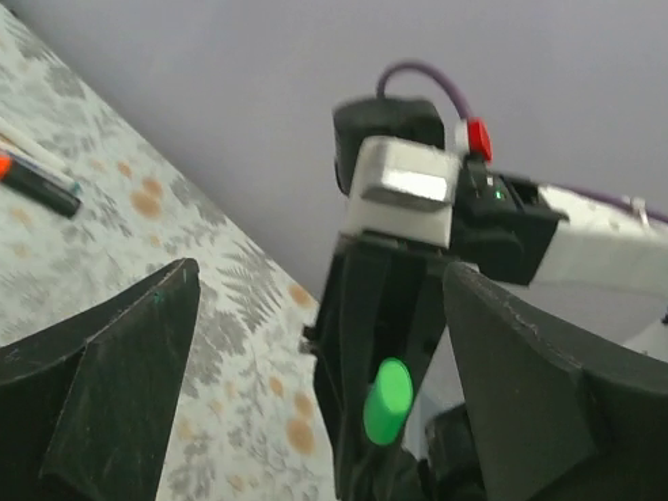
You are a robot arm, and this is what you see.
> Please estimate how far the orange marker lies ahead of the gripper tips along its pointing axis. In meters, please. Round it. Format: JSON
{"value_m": 0.24}
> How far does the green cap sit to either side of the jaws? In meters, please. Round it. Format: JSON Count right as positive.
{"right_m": 0.03}
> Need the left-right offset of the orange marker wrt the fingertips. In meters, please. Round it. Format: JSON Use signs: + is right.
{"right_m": -0.28}
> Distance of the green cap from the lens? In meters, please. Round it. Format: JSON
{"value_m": 0.23}
